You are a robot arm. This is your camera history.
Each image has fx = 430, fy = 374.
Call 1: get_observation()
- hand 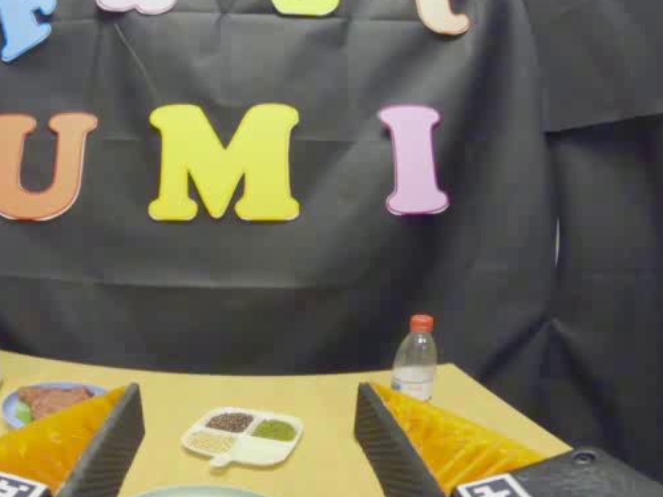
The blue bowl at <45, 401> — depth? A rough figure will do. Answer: Approximately 51 centimeters.
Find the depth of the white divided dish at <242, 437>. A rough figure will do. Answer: Approximately 57 centimeters.
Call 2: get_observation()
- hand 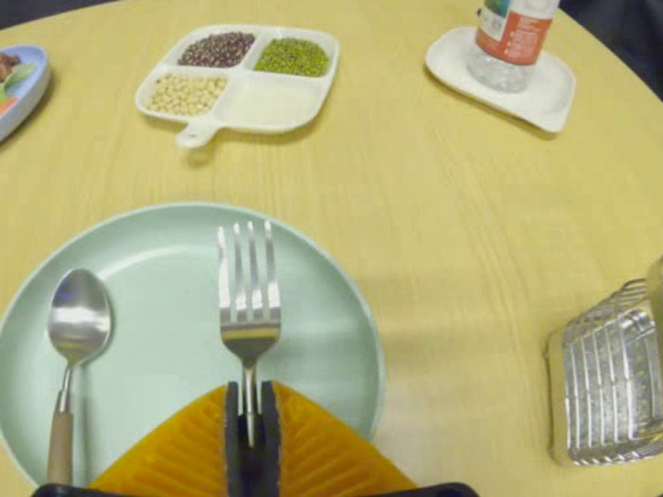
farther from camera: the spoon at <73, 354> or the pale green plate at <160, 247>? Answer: The pale green plate.
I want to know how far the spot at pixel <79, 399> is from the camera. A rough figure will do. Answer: Approximately 19 centimeters.
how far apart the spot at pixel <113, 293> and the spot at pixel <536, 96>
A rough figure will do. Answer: Approximately 39 centimeters.
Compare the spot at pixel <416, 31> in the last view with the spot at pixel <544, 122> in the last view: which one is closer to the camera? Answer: The spot at pixel <544, 122> in the last view.
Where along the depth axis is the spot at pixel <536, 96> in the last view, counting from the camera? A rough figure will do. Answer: Approximately 35 centimeters.
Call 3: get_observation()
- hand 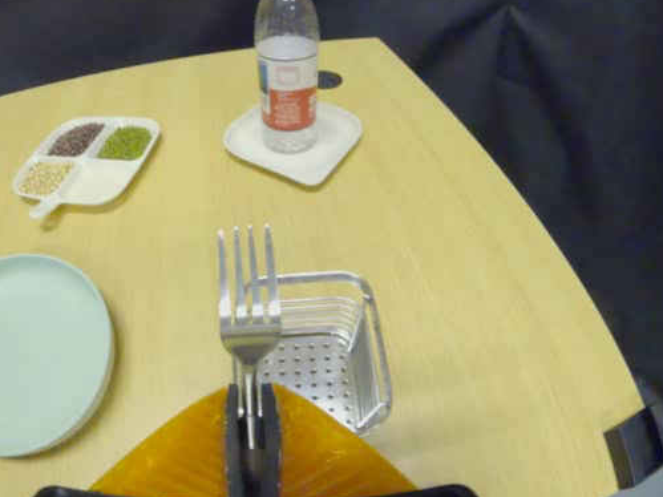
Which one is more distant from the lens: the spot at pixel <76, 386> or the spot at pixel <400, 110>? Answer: The spot at pixel <400, 110>.
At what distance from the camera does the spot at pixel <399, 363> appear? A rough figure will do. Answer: Approximately 30 centimeters.
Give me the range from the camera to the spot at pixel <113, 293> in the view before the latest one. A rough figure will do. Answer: Approximately 23 centimeters.
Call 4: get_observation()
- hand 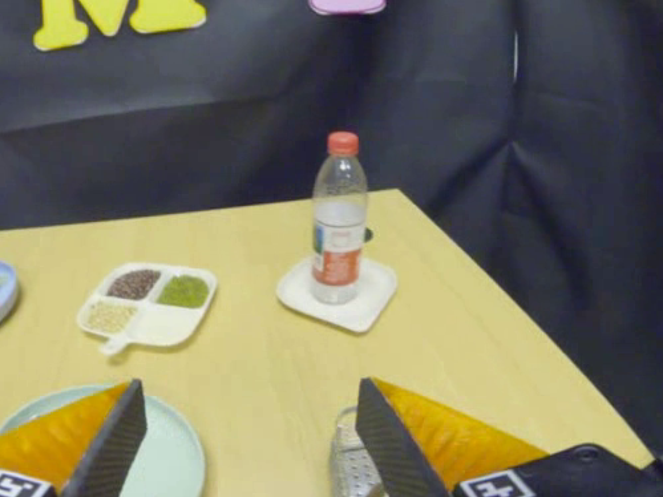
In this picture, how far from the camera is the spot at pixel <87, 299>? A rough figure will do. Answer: Approximately 49 centimeters.
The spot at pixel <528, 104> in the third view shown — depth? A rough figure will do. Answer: Approximately 88 centimeters.
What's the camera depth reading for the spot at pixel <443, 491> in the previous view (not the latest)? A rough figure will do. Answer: Approximately 7 centimeters.
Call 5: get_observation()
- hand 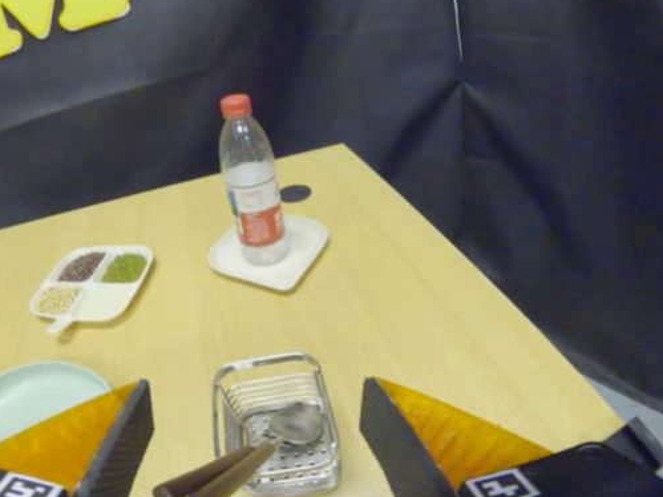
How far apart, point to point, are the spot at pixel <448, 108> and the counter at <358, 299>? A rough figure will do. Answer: Approximately 74 centimeters.
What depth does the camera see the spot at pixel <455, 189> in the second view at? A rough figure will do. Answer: Approximately 29 centimeters.
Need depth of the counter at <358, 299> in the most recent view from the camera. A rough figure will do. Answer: Approximately 47 centimeters.
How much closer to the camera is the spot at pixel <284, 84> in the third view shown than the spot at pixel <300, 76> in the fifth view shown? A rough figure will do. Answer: 51 centimeters.
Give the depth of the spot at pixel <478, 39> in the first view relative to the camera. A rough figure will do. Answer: Approximately 109 centimeters.
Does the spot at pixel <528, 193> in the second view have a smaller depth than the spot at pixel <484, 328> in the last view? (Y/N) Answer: Y.
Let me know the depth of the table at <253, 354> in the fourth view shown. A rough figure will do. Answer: Approximately 46 centimeters.
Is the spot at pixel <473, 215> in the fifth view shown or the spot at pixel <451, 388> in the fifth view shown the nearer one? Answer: The spot at pixel <451, 388> in the fifth view shown.
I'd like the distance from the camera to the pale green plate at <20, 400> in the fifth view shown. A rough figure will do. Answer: Approximately 34 centimeters.
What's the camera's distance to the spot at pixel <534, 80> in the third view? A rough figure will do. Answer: Approximately 82 centimeters.
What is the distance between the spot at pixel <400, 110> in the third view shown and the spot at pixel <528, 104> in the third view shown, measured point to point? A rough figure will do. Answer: Approximately 54 centimeters.
